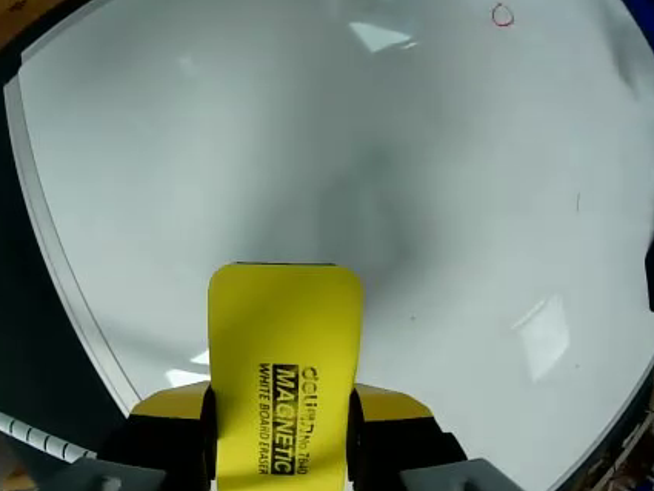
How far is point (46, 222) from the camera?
5.58 inches

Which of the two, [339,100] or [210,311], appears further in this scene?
[339,100]

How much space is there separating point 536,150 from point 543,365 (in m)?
0.155

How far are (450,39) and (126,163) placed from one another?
226 mm

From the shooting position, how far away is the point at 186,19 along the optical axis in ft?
0.516

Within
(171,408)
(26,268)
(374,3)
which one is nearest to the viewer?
(171,408)

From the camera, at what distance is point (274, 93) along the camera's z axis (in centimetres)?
16.5

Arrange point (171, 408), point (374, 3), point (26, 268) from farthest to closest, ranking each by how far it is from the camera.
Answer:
point (374, 3), point (26, 268), point (171, 408)

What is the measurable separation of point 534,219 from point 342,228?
13.8cm

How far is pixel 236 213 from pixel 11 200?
0.530 feet

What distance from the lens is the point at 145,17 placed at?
0.501 feet

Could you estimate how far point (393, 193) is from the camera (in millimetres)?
173

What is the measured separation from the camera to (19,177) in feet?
0.451

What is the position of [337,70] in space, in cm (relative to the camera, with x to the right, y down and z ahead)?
(0.9, -10.2, 17.1)

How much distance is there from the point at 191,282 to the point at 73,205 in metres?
0.089

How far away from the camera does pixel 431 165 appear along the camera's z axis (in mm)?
178

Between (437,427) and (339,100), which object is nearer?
(437,427)

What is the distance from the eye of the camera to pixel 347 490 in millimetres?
155

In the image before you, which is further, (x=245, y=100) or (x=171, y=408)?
(x=245, y=100)

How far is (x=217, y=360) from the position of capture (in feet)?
0.284

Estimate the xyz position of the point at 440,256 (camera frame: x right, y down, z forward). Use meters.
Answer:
(0.065, 0.006, 0.177)

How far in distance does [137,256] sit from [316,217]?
9.8 centimetres

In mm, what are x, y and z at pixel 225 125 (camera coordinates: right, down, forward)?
(-53, -65, 160)
